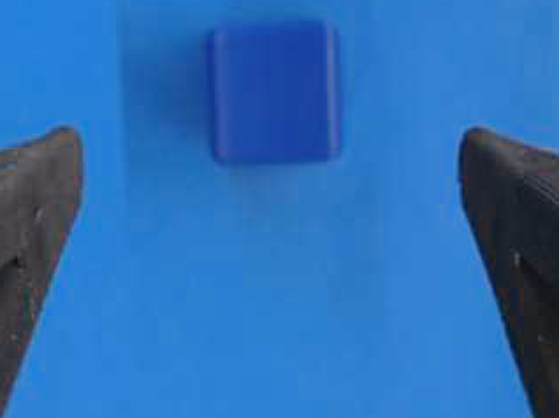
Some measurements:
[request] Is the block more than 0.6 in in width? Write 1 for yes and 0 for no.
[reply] 1
